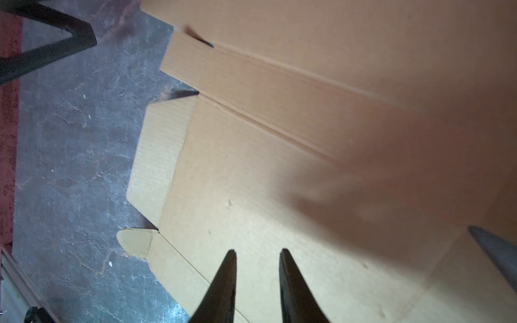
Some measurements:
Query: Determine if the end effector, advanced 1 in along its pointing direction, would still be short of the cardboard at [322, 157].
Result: Yep
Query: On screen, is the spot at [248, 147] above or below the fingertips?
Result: Above
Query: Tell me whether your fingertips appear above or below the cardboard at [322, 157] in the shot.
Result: Below
